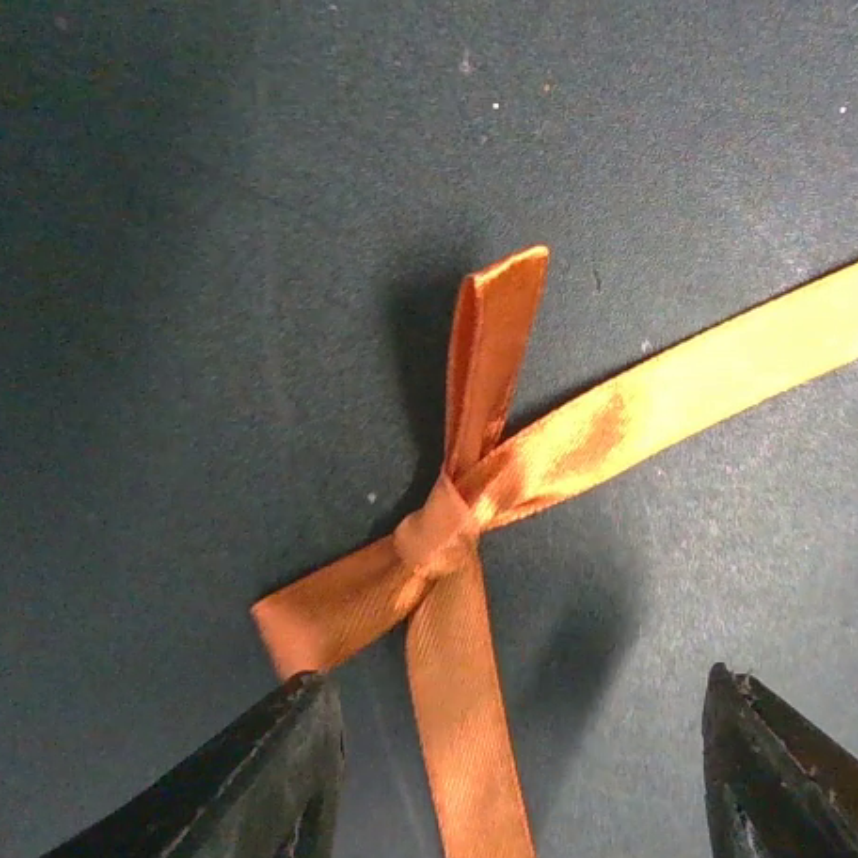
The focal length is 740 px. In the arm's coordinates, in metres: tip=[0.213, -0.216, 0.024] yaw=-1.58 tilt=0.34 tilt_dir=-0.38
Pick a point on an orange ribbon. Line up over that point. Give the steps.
Orange ribbon: pixel (418, 574)
Where the gripper would land: (515, 660)
Offset right in the image ~ -0.014 m
Offset up in the image ~ 0.016 m
Image right, in the arm's axes = (cos(yaw), sin(yaw)) = (cos(-1.58), sin(-1.58)) = (-0.009, -1.000)
Image up, in the arm's axes = (-sin(yaw), cos(yaw)) = (1.000, -0.009)
Move = offset right * image right + offset up * image up = -0.014 * (-0.009, -1.000) + 0.016 * (1.000, -0.009) = (0.016, 0.014) m
Goal = tip + move = (0.213, -0.216) + (0.016, 0.014) = (0.229, -0.202) m
Distance to move = sqrt(0.016**2 + 0.014**2) = 0.021 m
Lined up already (within 0.02 m)? 0.021 >= 0.02, so no
